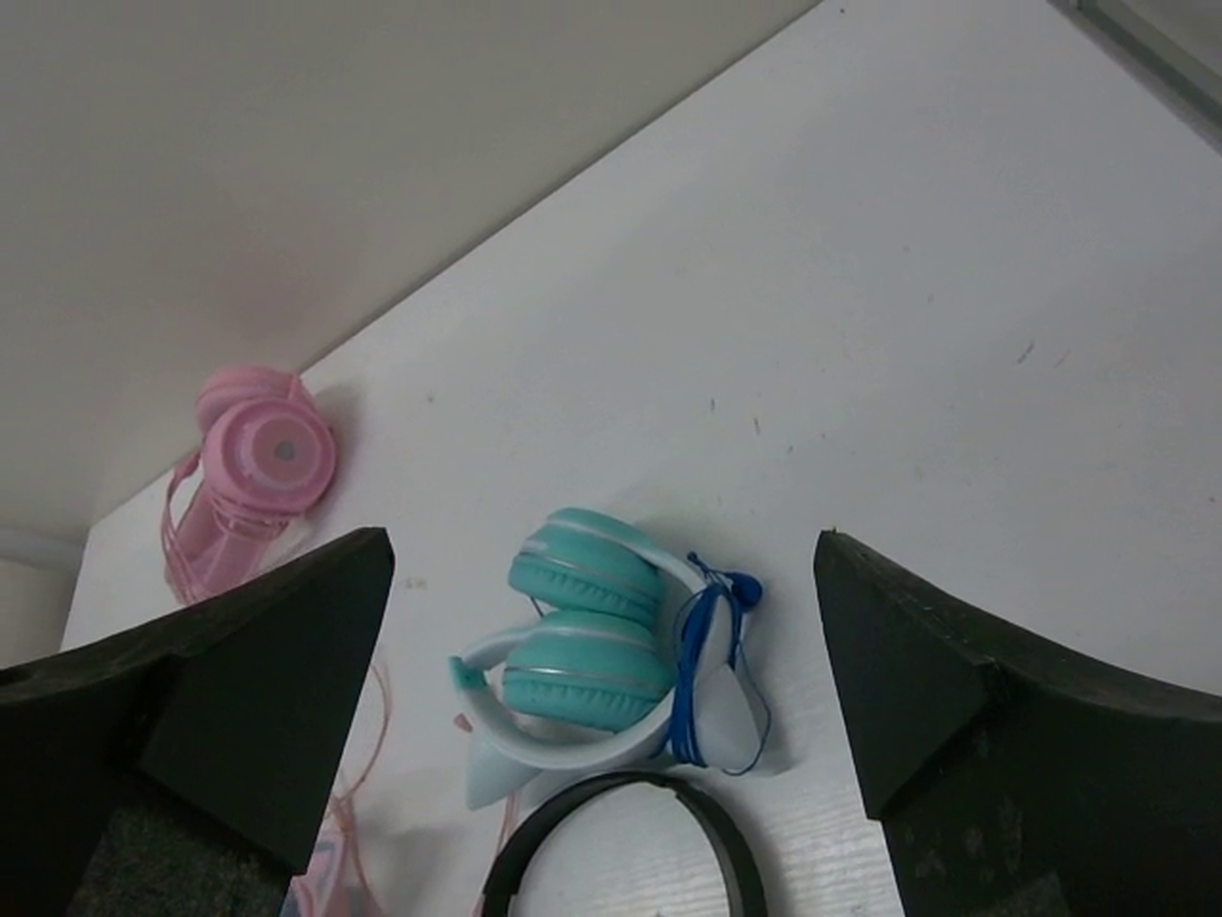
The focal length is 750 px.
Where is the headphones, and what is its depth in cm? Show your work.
Pixel: (587, 667)
Edges: (590, 511), (624, 765)
Span in the image = sqrt((624 - 590)^2 + (765 - 511)^2) = 256 px
Real span ≈ 12.8 cm
Distance = focal length * real span / span in the image = 750 * 12.8 / 256 = 37.5 cm
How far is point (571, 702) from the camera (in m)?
0.358
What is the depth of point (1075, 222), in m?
0.395
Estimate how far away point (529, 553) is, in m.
0.408
